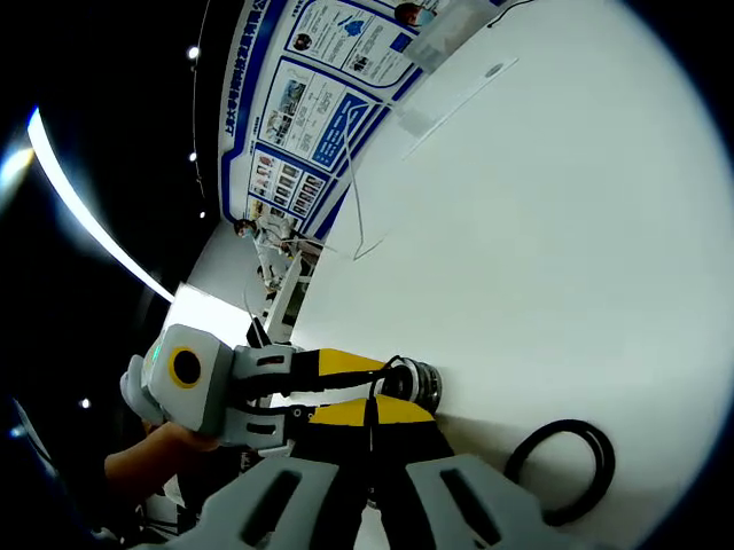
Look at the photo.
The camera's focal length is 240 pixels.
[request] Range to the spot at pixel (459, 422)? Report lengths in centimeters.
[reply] 11
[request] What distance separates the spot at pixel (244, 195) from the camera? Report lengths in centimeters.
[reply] 323
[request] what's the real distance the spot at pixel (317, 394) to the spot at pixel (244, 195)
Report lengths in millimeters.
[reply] 3813
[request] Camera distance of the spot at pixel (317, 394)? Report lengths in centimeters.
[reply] 30
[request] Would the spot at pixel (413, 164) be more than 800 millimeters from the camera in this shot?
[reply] no
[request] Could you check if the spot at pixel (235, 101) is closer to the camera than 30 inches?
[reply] no
